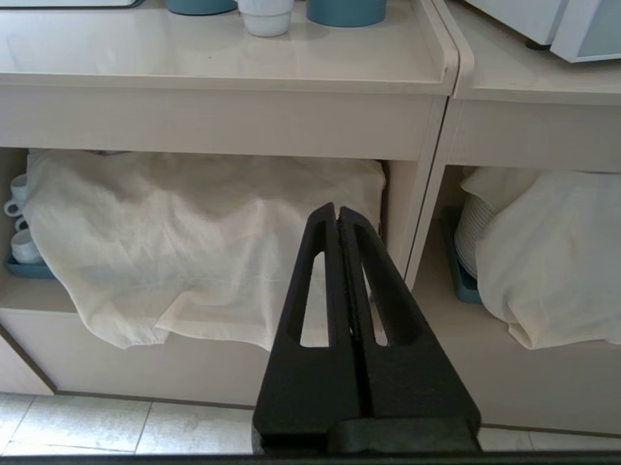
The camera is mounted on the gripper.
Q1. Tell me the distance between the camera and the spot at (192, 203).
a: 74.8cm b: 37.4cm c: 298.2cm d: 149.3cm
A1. a: 74.8cm

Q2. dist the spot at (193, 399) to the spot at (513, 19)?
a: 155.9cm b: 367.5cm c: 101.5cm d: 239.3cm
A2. c: 101.5cm

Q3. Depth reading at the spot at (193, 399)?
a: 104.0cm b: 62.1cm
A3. a: 104.0cm

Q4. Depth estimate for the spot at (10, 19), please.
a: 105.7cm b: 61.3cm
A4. b: 61.3cm

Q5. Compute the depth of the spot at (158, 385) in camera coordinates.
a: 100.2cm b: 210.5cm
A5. a: 100.2cm

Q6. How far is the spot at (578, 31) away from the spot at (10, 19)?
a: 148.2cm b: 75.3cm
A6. b: 75.3cm

